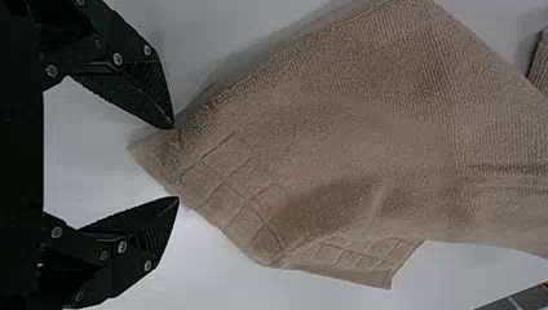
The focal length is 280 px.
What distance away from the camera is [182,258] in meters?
0.270

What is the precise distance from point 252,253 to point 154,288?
108mm

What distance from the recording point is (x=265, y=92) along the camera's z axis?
0.211 metres

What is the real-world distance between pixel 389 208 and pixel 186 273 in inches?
8.30

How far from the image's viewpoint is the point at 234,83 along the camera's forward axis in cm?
20.8

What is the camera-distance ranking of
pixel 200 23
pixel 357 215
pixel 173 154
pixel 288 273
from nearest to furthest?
pixel 200 23, pixel 173 154, pixel 357 215, pixel 288 273

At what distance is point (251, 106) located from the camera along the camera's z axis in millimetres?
213

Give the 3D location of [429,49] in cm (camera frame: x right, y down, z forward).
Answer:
(11.4, -7.9, 21.0)

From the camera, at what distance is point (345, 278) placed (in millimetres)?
311

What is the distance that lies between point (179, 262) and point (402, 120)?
9.60 inches

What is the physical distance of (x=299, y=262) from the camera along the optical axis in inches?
11.17

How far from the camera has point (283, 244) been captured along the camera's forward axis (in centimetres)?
26.0

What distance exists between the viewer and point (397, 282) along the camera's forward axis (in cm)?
35.8

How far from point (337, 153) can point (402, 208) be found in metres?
0.096

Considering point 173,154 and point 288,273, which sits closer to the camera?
point 173,154

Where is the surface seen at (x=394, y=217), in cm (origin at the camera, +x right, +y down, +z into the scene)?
(11.6, 6.4, 27.8)

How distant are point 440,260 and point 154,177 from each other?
0.354 meters

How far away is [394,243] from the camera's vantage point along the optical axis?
0.309m

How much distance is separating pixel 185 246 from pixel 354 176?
172 mm

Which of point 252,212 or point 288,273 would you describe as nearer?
point 252,212

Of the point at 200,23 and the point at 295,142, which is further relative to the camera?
the point at 295,142

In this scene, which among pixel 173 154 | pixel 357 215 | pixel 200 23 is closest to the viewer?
pixel 200 23

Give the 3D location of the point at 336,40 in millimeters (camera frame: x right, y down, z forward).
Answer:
(43, -84, 207)
